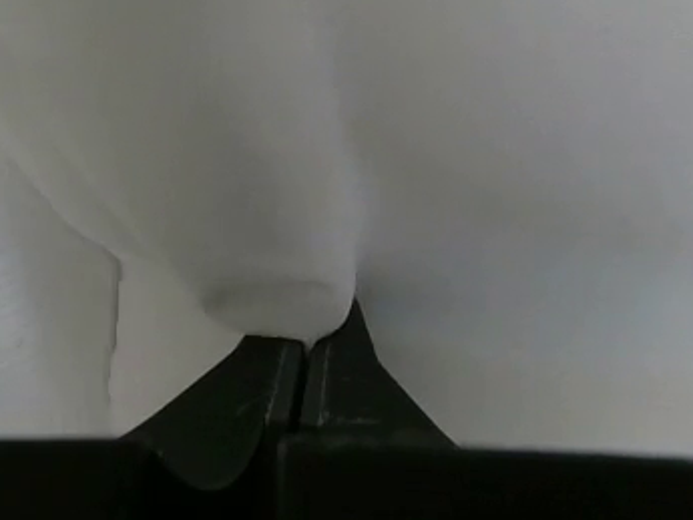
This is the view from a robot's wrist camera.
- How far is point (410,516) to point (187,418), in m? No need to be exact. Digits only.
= 0.06
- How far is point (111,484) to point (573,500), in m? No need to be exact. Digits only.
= 0.02
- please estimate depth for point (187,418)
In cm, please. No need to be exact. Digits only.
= 9
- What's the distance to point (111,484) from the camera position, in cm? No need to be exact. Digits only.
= 4
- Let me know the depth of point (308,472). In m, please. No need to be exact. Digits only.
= 0.03
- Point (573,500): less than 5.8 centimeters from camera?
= yep
